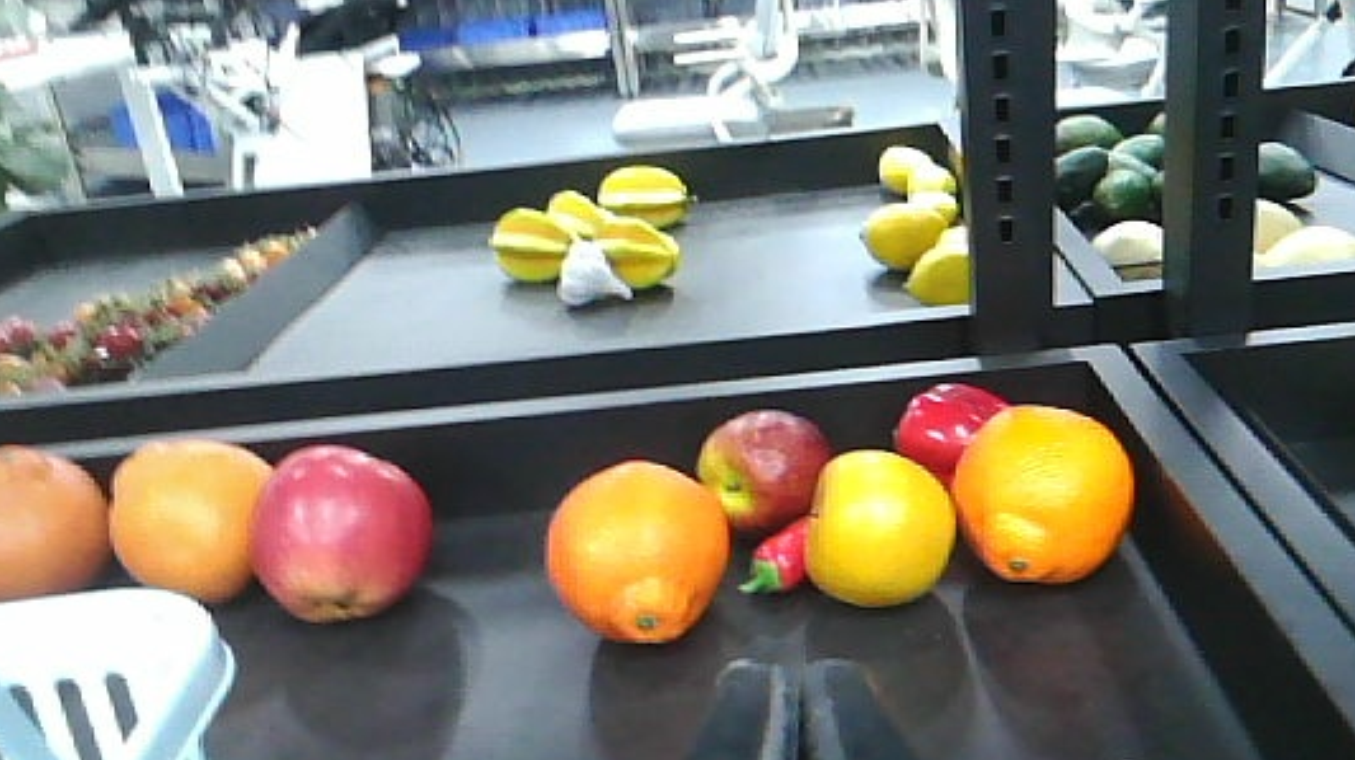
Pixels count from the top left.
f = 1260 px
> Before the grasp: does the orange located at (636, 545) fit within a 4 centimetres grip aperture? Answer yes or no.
No.
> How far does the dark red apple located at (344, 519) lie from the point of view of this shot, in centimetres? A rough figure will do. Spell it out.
Sixty-seven centimetres.
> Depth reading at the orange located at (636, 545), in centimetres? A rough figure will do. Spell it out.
Sixty-one centimetres.
